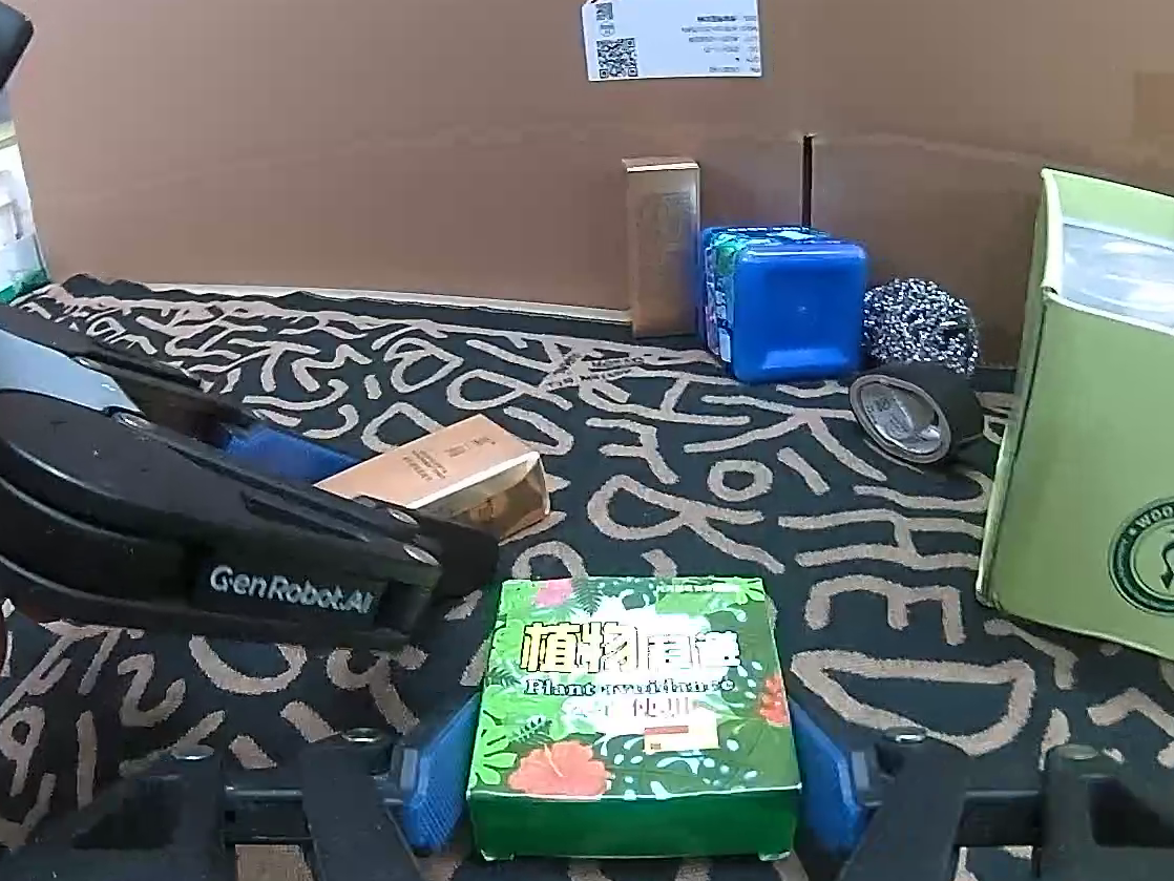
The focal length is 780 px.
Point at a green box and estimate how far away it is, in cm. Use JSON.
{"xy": [634, 717], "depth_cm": 12.8}
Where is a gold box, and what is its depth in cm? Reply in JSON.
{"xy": [456, 486], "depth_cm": 20.4}
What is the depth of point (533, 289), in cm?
39.1
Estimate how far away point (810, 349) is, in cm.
29.7
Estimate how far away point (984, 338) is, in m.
0.322
